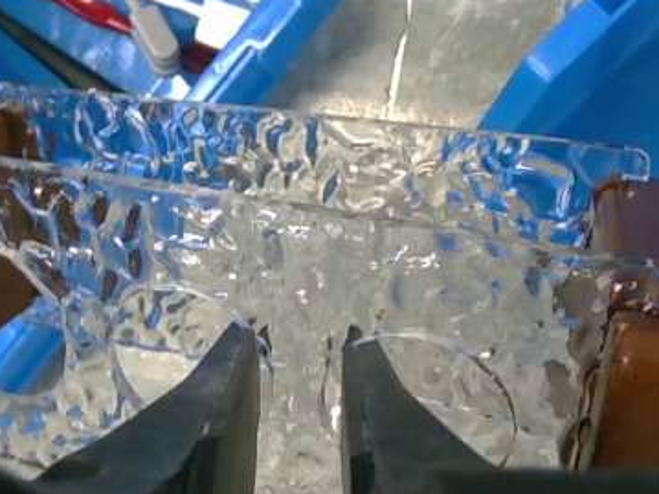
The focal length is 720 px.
The image puts the spot at <197, 419> at a depth of 3.6 inches.
Relative to the camera, the spot at <224, 224> sits at a depth of 5.3 inches.
From where the picture was taken, the spot at <312, 426> is about 5.9 inches away.
The range from the camera to the spot at <553, 122> is 11.6 inches.
The estimated depth of the spot at <450, 300> from the camera is 5.0 inches.
Of the spot at <270, 311> and the spot at <164, 489>, the one farther from the camera is the spot at <270, 311>.
The real-world distance between the spot at <553, 122> and the spot at <270, 311> is approximately 7.7 inches.
The 3D distance between the spot at <224, 224> and the spot at <450, 300> comes to 1.7 inches.
